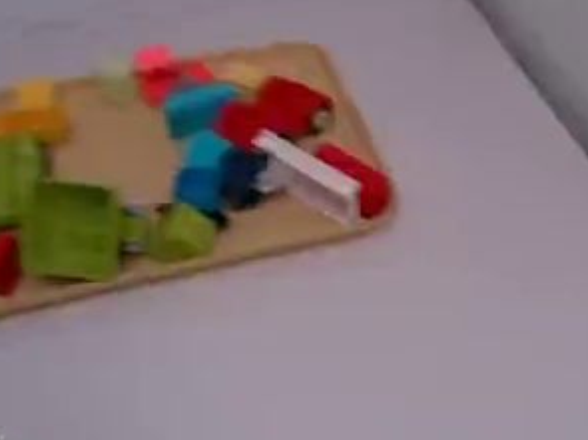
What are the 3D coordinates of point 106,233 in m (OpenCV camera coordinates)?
(-0.128, 0.009, 0.556)

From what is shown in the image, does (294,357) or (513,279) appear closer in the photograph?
(294,357)

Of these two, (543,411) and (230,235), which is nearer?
(543,411)

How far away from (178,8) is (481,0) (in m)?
0.334

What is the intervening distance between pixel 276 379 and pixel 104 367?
0.110m

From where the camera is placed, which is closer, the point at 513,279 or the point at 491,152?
the point at 513,279

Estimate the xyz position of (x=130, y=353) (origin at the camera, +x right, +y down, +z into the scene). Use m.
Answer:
(-0.104, 0.085, 0.519)

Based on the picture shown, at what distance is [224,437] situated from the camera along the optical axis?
46.9 centimetres

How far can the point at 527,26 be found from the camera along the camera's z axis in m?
0.749

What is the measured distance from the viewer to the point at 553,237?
0.566 meters

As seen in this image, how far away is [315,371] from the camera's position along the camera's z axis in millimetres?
497

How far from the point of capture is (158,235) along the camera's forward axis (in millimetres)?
560

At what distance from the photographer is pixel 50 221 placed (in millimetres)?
564

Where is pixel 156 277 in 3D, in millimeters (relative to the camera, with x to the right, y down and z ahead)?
(-94, 40, 560)

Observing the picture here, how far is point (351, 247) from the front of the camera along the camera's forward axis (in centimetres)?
57.2

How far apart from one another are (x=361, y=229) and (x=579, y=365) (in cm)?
18.1

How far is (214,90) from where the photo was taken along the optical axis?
2.192 ft

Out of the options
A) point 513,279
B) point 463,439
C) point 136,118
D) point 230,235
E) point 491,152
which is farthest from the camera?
point 136,118

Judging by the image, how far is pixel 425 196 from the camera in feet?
1.994

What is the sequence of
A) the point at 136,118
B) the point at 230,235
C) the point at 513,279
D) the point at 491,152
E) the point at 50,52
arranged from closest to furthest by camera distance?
the point at 513,279, the point at 230,235, the point at 491,152, the point at 136,118, the point at 50,52

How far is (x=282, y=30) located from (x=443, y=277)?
0.369 meters

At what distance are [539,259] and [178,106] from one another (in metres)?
0.316

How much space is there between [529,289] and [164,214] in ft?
0.888
